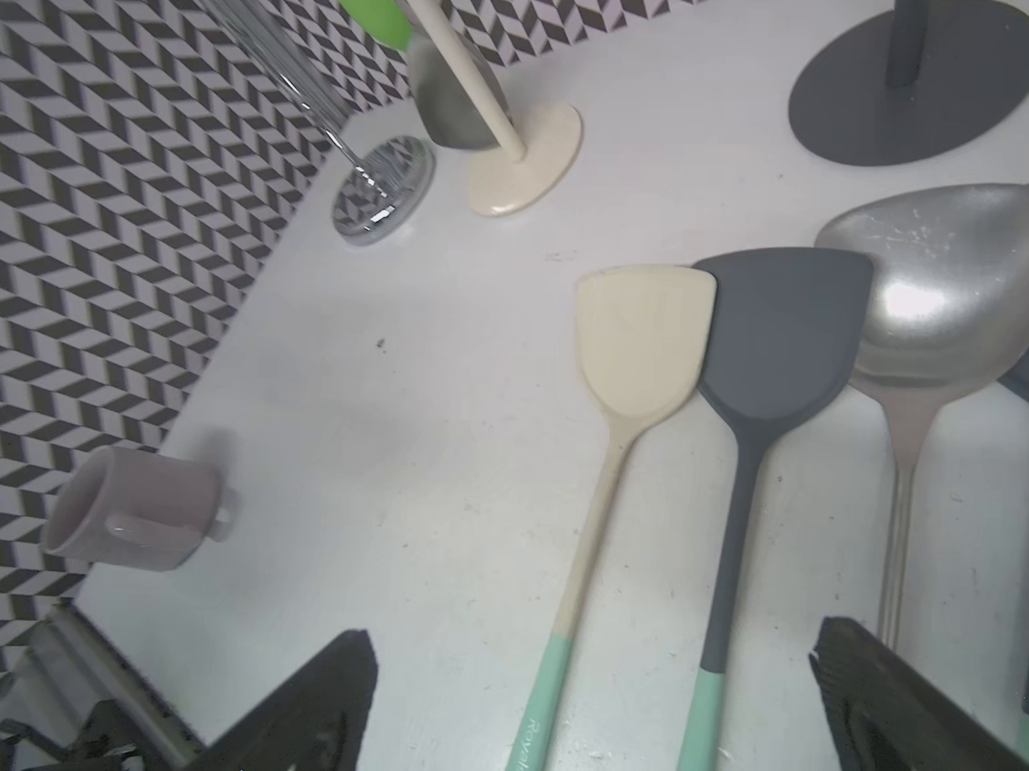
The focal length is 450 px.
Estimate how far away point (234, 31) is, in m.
0.609
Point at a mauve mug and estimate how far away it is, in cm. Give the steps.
Pixel: (132, 518)
Opposite edges: (57, 497), (217, 521)
Apparent span = sqrt((217 - 57)^2 + (521 - 497)^2) = 162 px
True span ≈ 15.4 cm
Distance from the camera = focal length * true span / apparent span = 450 * 15.4 / 162 = 42.8 cm
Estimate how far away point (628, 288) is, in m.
0.302
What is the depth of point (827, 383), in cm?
22.9
